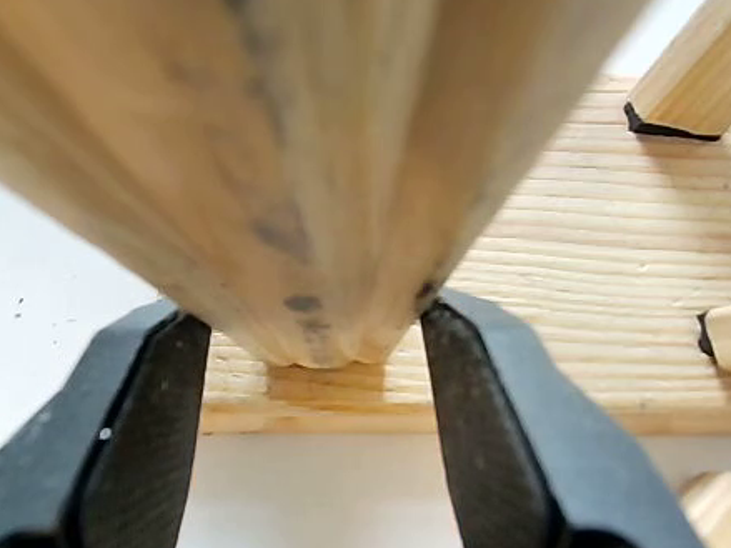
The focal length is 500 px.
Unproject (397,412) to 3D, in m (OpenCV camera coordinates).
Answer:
(0.007, 0.033, 0.121)

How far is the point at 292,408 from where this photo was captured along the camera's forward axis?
4.65 inches

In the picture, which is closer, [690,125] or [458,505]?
[458,505]

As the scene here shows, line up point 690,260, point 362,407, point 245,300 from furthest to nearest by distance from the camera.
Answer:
point 690,260, point 362,407, point 245,300

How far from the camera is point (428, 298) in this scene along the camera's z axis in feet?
0.271

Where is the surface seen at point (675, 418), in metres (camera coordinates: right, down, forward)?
(0.085, 0.040, 0.145)

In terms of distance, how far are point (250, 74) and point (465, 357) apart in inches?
2.08

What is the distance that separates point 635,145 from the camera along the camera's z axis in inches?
7.17

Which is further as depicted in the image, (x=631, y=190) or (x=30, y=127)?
(x=631, y=190)

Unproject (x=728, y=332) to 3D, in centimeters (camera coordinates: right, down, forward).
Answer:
(9.7, 1.6, 14.2)

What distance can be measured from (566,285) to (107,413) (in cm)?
13.0

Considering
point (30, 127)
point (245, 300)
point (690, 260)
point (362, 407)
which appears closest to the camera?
point (30, 127)

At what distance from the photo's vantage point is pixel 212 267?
61 millimetres

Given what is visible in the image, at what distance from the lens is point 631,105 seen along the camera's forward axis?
0.188m

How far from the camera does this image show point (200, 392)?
88 millimetres

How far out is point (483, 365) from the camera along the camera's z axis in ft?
0.229

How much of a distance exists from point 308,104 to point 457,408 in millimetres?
55

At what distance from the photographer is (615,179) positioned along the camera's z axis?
6.86 inches

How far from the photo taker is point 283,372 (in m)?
0.120

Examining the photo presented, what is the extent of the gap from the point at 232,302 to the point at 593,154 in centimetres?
15.0

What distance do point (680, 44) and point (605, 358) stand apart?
11.1cm

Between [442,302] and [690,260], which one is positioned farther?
[690,260]
